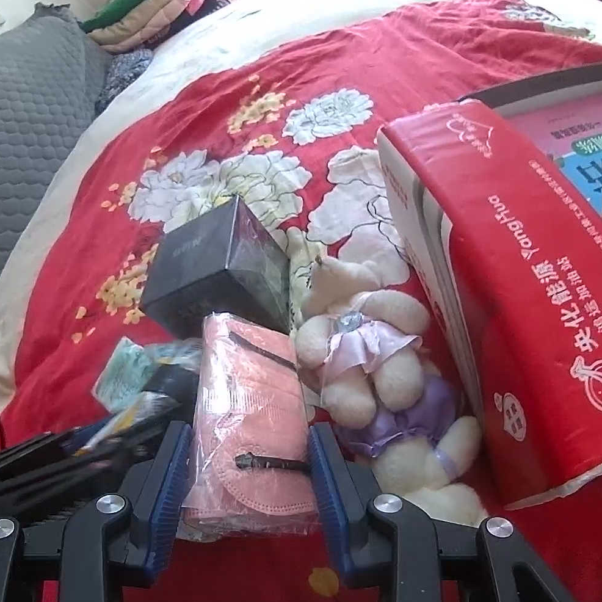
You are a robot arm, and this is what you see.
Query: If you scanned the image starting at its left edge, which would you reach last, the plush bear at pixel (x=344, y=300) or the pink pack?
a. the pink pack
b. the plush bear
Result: b
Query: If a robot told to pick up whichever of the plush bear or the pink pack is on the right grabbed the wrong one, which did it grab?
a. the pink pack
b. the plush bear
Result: a
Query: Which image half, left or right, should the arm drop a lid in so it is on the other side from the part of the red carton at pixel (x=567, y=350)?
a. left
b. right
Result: a
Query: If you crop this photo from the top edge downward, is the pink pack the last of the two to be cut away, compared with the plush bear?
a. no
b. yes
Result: b
